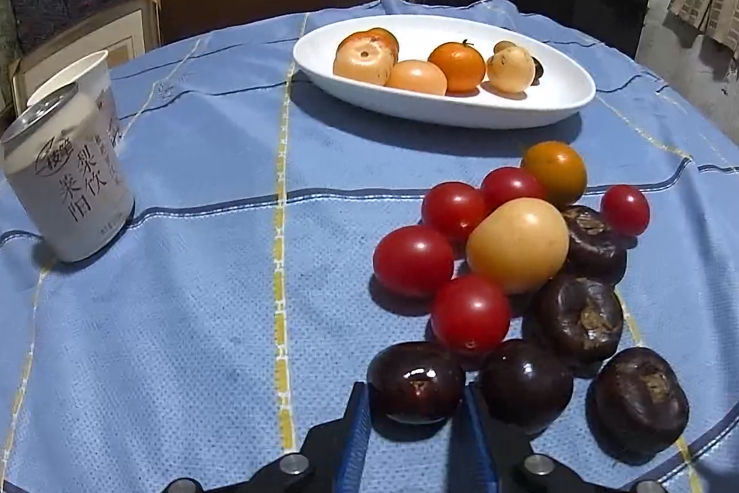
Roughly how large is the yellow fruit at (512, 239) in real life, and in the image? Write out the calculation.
Physical size ≈ 3.4 cm
Opposite edges: (490, 213), (547, 280)
Size in pixels = √((547 - 490)² + (280 - 213)²) = 88 px
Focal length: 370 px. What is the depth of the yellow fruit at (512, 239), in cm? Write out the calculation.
Depth = focal length · physical size / size in pixels = 370 · 3.4 / 88 = 14.3 cm
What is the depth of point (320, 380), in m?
0.133
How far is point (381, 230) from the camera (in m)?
0.175
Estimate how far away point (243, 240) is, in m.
0.166
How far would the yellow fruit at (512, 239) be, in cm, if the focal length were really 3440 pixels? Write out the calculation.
Depth = focal length · physical size / size in pixels = 3440 · 3.4 / 88 = 132.9 cm
